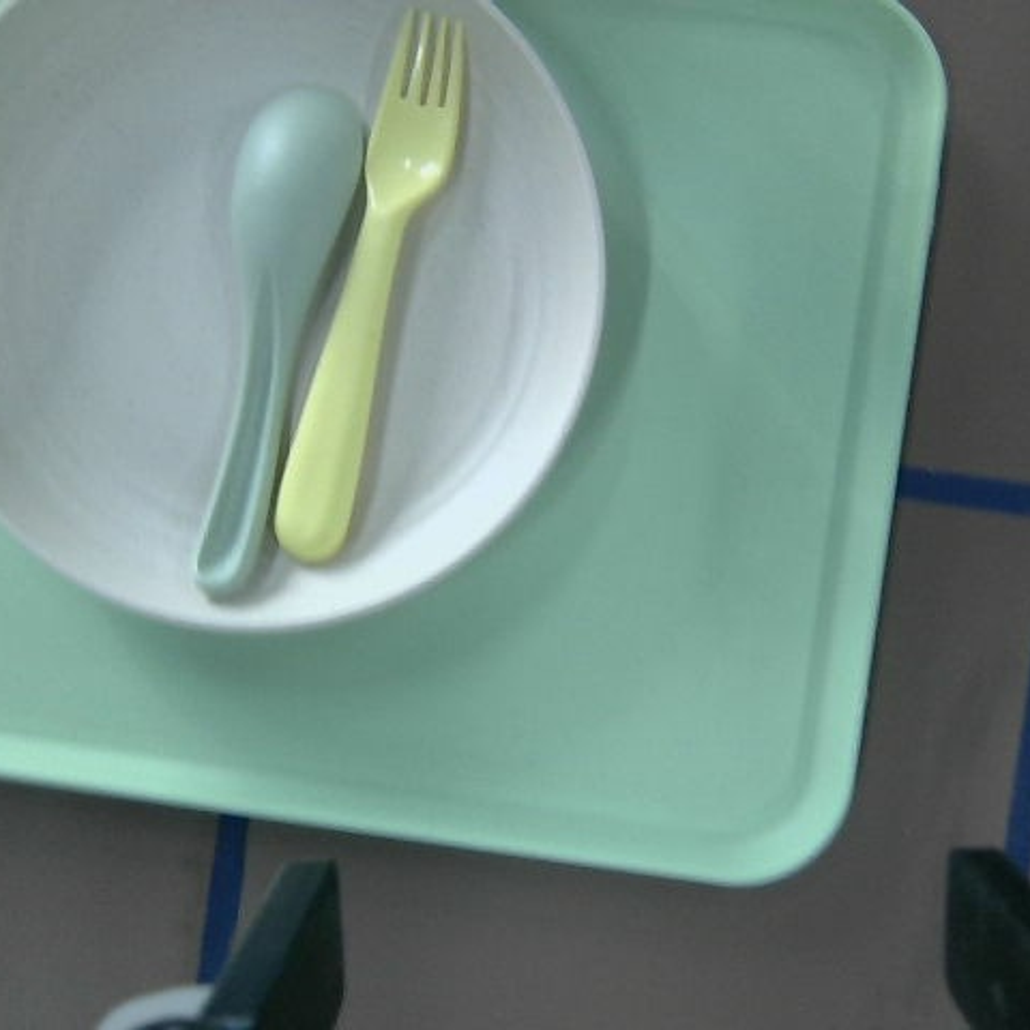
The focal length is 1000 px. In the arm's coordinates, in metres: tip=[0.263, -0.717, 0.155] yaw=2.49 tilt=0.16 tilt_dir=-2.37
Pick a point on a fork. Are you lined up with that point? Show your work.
Fork: at (413, 140)
Going straight down, the gripper lands at: (595, 731)
Offset right in the image ≈ -0.052 m
Offset up in the image ≈ 0.179 m
Image right, in the arm's axes = (cos(yaw), sin(yaw)) = (cos(2.49), sin(2.49)) = (-0.795, 0.606)
Image up, in the arm's axes = (-sin(yaw), cos(yaw)) = (-0.606, -0.795)
Move = offset right × image right + offset up × image up = -0.052 × (-0.795, 0.606) + 0.179 × (-0.606, -0.795) = (-0.067, -0.174) m
New position = tip + move = (0.263, -0.717) + (-0.067, -0.174) = (0.196, -0.891) m
Distance to move = √((-0.067)² + (-0.174)²) = 0.186 m
Lined up (within 0.02 m)? 0.186 ≥ 0.02, so no
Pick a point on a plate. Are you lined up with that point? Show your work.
Plate: at (69, 295)
Going straight down, the gripper lands at: (595, 731)
Offset right in the image ≈ -0.157 m
Offset up in the image ≈ 0.137 m
Image right, in the arm's axes = (cos(yaw), sin(yaw)) = (cos(2.49), sin(2.49)) = (-0.795, 0.606)
Image up, in the arm's axes = (-sin(yaw), cos(yaw)) = (-0.606, -0.795)
Move = offset right × image right + offset up × image up = -0.157 × (-0.795, 0.606) + 0.137 × (-0.606, -0.795) = (0.042, -0.204) m
New position = tip + move = (0.263, -0.717) + (0.042, -0.204) = (0.305, -0.921) m
Distance to move = √(0.042² + (-0.204)²) = 0.208 m
Lined up (within 0.02 m)? 0.208 ≥ 0.02, so no
